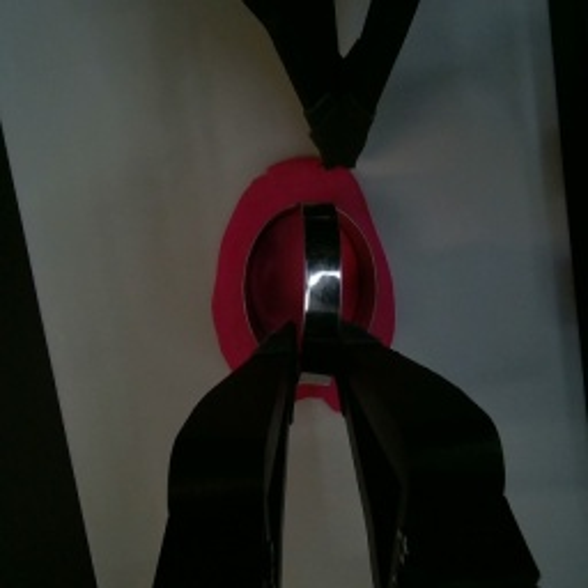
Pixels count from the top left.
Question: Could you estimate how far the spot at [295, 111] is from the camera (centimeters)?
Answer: 16.8 cm

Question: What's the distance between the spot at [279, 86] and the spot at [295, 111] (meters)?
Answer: 0.011 m

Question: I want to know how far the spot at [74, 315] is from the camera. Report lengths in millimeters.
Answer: 177 mm

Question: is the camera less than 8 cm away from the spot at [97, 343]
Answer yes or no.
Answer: no

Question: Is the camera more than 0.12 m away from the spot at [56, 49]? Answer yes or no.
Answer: yes

